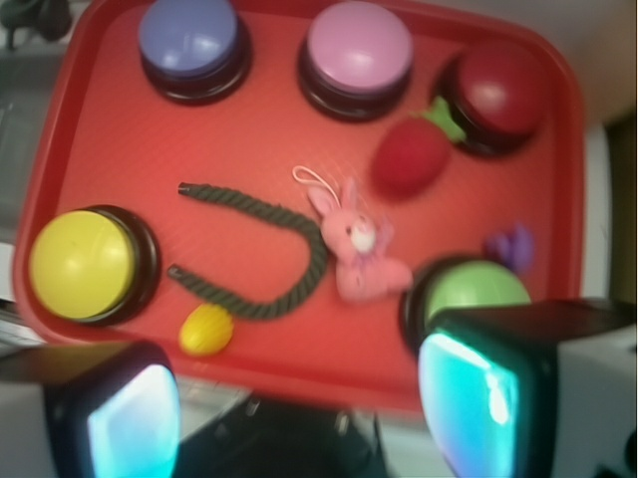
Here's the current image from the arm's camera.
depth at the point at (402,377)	0.226 meters
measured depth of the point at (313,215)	0.236 meters
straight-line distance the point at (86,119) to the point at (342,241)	0.217 meters
